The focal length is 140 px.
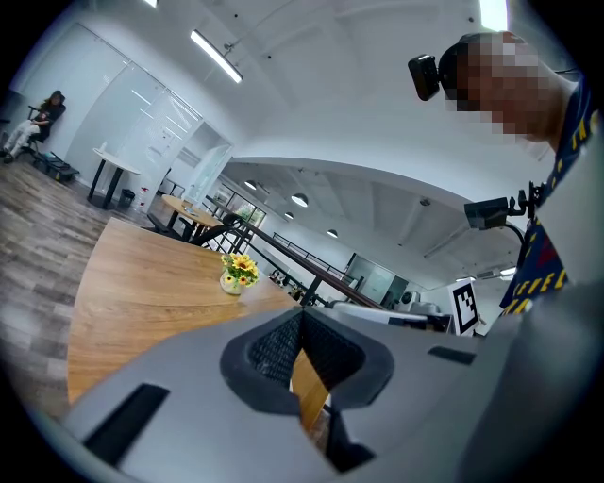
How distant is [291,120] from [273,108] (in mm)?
703

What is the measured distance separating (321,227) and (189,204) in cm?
483.7

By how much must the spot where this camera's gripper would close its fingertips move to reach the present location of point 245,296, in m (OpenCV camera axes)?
(-0.272, 0.217, 0.508)

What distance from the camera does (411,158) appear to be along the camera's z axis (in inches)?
47.01

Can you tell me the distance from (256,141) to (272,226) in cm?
402.3

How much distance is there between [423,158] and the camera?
114.1 cm

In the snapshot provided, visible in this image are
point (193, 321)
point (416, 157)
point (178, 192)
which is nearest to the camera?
point (193, 321)

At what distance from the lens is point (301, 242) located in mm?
6026

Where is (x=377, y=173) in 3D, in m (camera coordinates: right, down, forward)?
(0.818, -0.725, 1.374)

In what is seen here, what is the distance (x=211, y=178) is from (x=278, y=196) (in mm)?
2920

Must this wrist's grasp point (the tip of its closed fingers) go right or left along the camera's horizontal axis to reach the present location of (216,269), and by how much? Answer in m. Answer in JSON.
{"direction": "left", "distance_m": 0.464}

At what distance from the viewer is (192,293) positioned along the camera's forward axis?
1.355 ft

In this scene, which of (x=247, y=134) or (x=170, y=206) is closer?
(x=170, y=206)

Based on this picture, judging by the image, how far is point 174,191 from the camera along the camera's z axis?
393.7cm

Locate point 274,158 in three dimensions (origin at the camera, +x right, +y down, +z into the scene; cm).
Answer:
(-48.3, -139.2, 225.4)

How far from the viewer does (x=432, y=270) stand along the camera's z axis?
4.23 m

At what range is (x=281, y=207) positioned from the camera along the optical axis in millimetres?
5657

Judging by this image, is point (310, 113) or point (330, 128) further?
point (310, 113)

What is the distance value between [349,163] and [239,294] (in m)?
1.67

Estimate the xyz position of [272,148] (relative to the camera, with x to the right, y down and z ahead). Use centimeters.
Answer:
(-54.6, -166.8, 233.3)

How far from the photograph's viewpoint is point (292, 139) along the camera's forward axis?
85.52 inches

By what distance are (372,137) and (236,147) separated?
121.22 inches

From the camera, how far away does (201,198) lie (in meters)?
2.90

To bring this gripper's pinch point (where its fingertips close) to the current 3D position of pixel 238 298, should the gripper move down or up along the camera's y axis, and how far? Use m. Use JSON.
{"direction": "down", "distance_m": 0.206}

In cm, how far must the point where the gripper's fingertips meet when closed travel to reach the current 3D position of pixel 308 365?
48.1

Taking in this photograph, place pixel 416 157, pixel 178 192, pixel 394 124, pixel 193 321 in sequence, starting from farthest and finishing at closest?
pixel 178 192, pixel 394 124, pixel 416 157, pixel 193 321
